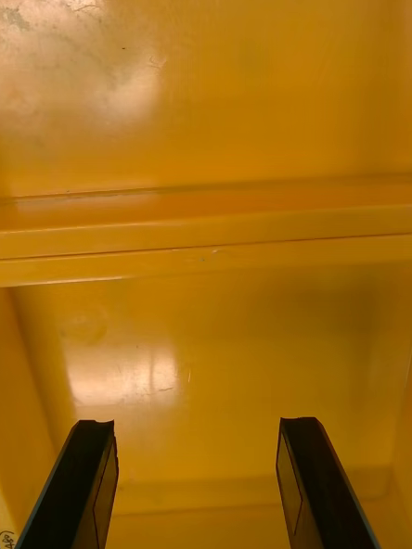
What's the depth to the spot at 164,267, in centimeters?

Estimated at 18.8 cm.

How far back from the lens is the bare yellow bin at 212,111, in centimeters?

Around 21.8 cm.

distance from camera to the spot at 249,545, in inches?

Maybe 13.0 in.

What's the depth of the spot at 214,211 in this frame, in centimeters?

That's 18.7 cm.

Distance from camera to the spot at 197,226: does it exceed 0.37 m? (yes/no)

No

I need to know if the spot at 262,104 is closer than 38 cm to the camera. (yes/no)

Yes

